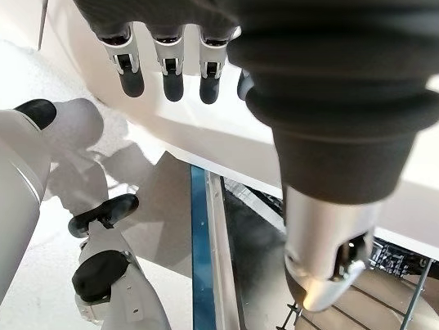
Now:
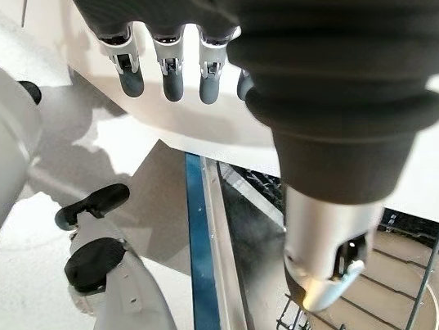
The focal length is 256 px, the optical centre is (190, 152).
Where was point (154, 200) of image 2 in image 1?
[162, 208]
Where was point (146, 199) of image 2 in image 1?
[154, 207]
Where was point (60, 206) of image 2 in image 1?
[73, 214]
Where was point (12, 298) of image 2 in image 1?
[29, 299]
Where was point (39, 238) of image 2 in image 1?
[54, 244]
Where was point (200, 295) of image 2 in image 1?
[200, 306]
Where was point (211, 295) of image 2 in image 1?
[210, 306]
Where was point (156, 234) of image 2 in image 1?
[164, 241]
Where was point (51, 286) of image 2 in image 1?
[64, 289]
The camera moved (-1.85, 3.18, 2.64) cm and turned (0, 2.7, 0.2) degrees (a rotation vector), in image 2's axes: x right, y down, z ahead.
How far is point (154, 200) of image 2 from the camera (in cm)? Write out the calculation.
In image 1: (162, 208)
Lens distortion: small
Corrected for the turn = (162, 208) rotated by (0, -2.7, -0.2) degrees = (150, 208)
Parallax in y = 208 - 200 = 8 px, too small to triangulate
Depth: about 79.4 cm
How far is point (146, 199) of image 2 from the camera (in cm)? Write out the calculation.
In image 1: (154, 207)
Lens distortion: small
Corrected for the turn = (154, 207) rotated by (0, -2.7, -0.2) degrees = (142, 208)
Parallax in y = 208 - 199 = 9 px, too small to triangulate
Depth: about 78.1 cm
